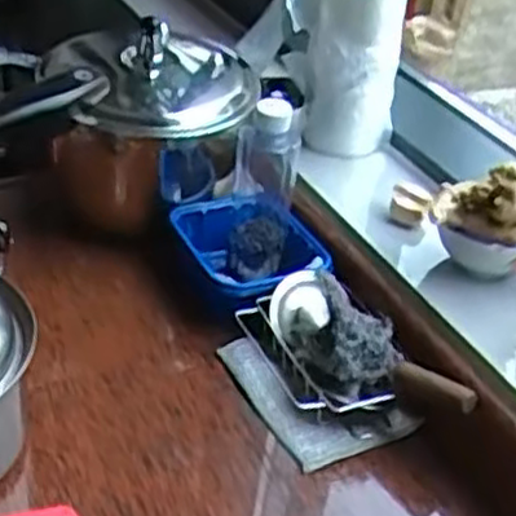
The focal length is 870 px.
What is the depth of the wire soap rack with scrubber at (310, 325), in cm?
73.2
